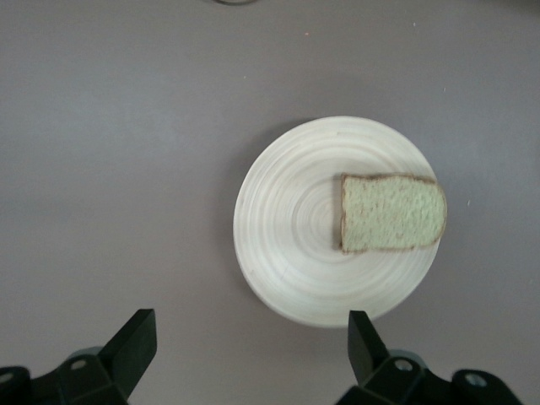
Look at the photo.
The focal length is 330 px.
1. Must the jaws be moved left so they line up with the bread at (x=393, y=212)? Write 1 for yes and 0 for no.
0
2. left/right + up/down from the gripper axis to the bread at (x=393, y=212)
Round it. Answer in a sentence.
It's 18 centimeters to the right and 3 centimeters up in the gripper's frame.
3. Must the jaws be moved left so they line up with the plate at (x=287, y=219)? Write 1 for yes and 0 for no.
0
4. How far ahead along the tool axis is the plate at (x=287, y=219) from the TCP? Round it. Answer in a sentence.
Projected onto the approach axis, the distance from the fingertips to the plate at (x=287, y=219) comes to 32 centimeters.
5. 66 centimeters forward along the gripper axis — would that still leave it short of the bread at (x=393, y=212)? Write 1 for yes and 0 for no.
0
